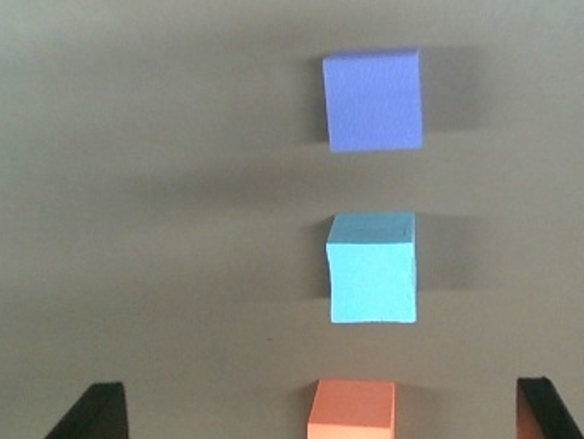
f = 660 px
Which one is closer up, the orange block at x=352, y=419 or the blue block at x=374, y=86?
Between the orange block at x=352, y=419 and the blue block at x=374, y=86, the one more in the foreground is the blue block.

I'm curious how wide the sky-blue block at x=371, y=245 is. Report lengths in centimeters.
A grasp on the sky-blue block at x=371, y=245 requires a jaw opening of about 5.7 cm.

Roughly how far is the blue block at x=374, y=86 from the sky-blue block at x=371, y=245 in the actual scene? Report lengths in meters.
The distance of the blue block at x=374, y=86 from the sky-blue block at x=371, y=245 is about 0.107 m.

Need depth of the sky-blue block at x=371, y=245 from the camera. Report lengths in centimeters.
Measured from the camera, the sky-blue block at x=371, y=245 is 43.9 cm away.

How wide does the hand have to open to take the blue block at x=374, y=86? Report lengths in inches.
The real-world width of the blue block at x=374, y=86 is close to 2.3 in.

